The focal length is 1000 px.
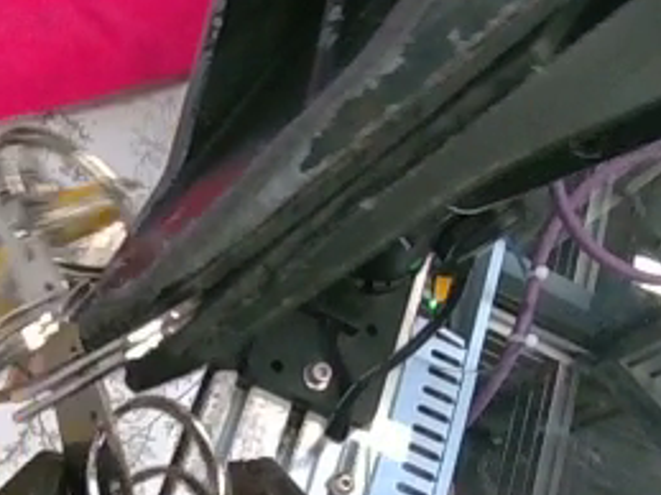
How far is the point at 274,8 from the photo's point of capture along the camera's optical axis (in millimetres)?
148

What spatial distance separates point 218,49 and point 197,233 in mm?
45

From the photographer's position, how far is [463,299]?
1.826 ft

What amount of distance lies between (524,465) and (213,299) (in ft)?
3.567

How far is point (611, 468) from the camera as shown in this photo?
1.183 m

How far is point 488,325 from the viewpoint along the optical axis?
554mm

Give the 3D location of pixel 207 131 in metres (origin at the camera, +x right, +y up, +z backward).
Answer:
(-0.016, 0.015, -0.129)

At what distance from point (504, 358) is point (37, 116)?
0.906 feet

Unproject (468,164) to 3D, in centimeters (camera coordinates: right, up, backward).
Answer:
(1.4, 0.8, -11.0)

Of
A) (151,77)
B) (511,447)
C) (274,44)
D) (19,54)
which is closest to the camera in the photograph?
(274,44)

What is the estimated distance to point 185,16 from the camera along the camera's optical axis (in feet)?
1.764

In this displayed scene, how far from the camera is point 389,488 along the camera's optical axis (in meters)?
0.486

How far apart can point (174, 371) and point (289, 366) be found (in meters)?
0.380

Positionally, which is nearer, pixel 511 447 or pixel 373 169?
pixel 373 169

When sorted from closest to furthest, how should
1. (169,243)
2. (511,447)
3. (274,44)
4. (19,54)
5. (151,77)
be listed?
1. (169,243)
2. (274,44)
3. (19,54)
4. (151,77)
5. (511,447)

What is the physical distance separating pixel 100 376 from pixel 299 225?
0.028 metres

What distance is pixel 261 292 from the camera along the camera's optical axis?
0.343ft

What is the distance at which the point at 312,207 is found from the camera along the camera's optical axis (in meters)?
0.106

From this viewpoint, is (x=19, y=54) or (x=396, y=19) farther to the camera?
(x=19, y=54)

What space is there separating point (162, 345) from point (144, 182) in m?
0.405

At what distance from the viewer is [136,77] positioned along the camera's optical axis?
1.691 ft

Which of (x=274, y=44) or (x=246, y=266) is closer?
(x=246, y=266)

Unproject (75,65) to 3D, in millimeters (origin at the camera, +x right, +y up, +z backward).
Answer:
(-129, 92, -499)
